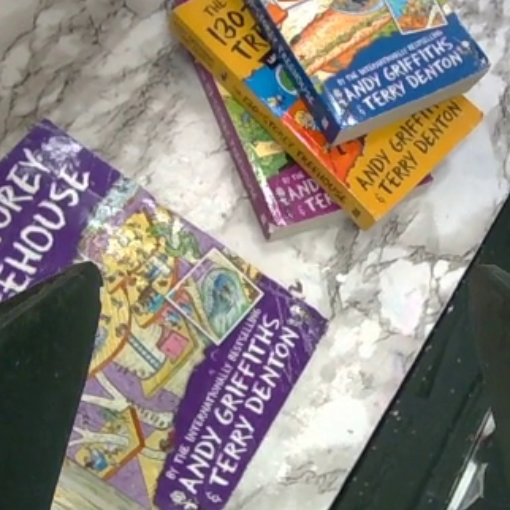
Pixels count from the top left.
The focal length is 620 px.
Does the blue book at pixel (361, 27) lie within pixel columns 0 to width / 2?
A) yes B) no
B
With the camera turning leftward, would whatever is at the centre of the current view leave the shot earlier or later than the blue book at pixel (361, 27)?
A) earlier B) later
B
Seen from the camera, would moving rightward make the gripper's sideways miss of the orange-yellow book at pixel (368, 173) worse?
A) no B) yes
A
